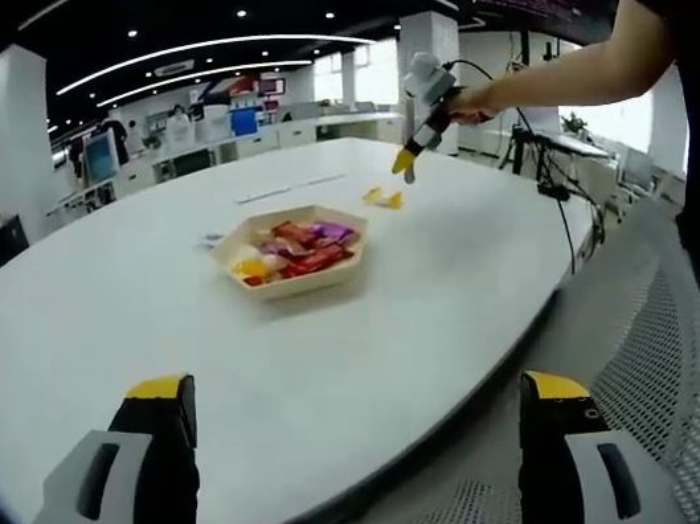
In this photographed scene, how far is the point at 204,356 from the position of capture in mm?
231

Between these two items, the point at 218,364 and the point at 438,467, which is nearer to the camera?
the point at 438,467

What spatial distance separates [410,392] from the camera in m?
0.20

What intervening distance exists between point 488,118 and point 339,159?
0.60 metres

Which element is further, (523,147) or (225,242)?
(523,147)

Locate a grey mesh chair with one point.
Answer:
[663,372]

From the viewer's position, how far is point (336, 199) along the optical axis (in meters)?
0.56

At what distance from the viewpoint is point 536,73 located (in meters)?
0.25

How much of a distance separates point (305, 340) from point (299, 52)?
674.9cm

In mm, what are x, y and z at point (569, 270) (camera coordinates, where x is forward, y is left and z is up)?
(318, -321, -14)

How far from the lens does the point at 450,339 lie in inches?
9.47

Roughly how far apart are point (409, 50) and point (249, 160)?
4104 mm

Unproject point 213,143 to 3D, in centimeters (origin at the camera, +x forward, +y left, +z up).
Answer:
(205.2, 117.9, 100.9)

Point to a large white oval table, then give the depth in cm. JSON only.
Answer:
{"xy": [122, 332], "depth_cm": 24.8}

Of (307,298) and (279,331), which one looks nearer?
(279,331)

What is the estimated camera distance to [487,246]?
37.6 centimetres

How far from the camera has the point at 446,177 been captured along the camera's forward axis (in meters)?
0.67

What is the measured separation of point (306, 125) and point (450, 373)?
272.3 centimetres

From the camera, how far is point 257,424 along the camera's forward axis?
0.579ft
